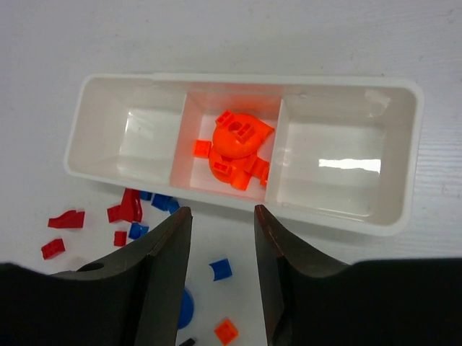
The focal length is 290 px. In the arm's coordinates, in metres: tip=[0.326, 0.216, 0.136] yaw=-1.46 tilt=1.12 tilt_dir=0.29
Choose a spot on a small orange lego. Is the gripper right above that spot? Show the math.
Small orange lego: pixel (227, 331)
Where the gripper would land: (270, 221)
Offset right in the image ~ -0.043 m
Offset up in the image ~ -0.095 m
Image right, in the arm's axes = (cos(yaw), sin(yaw)) = (cos(-1.46), sin(-1.46)) = (0.111, -0.994)
Image up, in the arm's axes = (-sin(yaw), cos(yaw)) = (0.994, 0.111)
Move = offset right * image right + offset up * image up = -0.043 * (0.111, -0.994) + (-0.095) * (0.994, 0.111) = (-0.099, 0.032) m
Target = tip + move = (0.326, 0.216) + (-0.099, 0.032) = (0.227, 0.248) m
Distance to move = sqrt((-0.099)**2 + 0.032**2) = 0.104 m
Lined up (within 0.02 m)? 0.104 >= 0.02, so no
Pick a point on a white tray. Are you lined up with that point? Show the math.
White tray: pixel (342, 147)
Where the gripper would land: (270, 221)
Offset right in the image ~ 0.065 m
Offset up in the image ~ 0.058 m
Image right, in the arm's axes = (cos(yaw), sin(yaw)) = (cos(-1.46), sin(-1.46)) = (0.111, -0.994)
Image up, in the arm's axes = (-sin(yaw), cos(yaw)) = (0.994, 0.111)
Move = offset right * image right + offset up * image up = 0.065 * (0.111, -0.994) + 0.058 * (0.994, 0.111) = (0.065, -0.058) m
Target = tip + move = (0.326, 0.216) + (0.065, -0.058) = (0.391, 0.158) m
Distance to move = sqrt(0.065**2 + (-0.058)**2) = 0.087 m
Lined up (within 0.02 m)? 0.087 >= 0.02, so no
